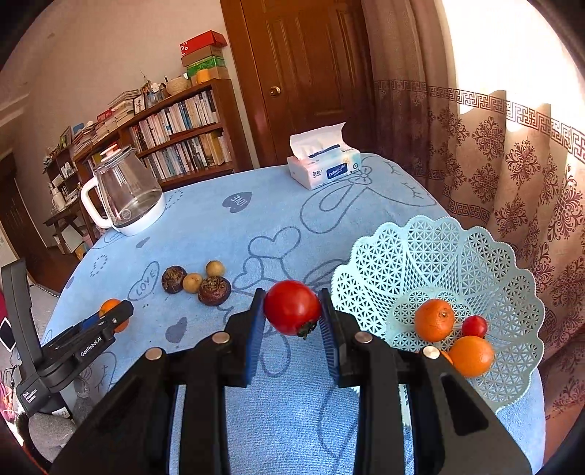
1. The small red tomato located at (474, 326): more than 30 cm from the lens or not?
no
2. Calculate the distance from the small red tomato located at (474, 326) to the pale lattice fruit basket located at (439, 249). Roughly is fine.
The small red tomato located at (474, 326) and the pale lattice fruit basket located at (439, 249) are 10 cm apart.
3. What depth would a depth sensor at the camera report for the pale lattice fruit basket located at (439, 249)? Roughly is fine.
In this image, the depth of the pale lattice fruit basket located at (439, 249) is roughly 22 cm.
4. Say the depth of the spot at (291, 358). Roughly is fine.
Measured from the camera, the spot at (291, 358) is 19 cm away.
